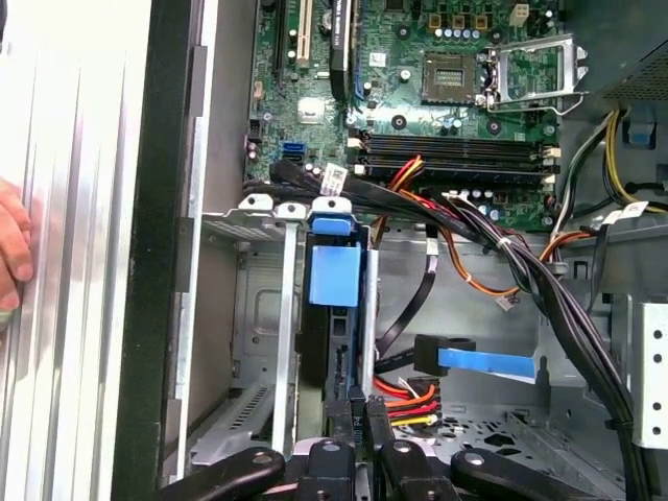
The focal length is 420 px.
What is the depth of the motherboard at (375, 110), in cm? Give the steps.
Actual size ~ 24.3 cm
Endpoints: (250, 107), (557, 116)
Apparent size = sqrt((557 - 250)**2 + (116 - 107)**2) = 307 px
Depth = focal length * actual size / apparent size = 420 * 24.3 / 307 = 33.2 cm
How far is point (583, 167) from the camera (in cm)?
32.5
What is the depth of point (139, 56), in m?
0.357
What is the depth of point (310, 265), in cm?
18.5
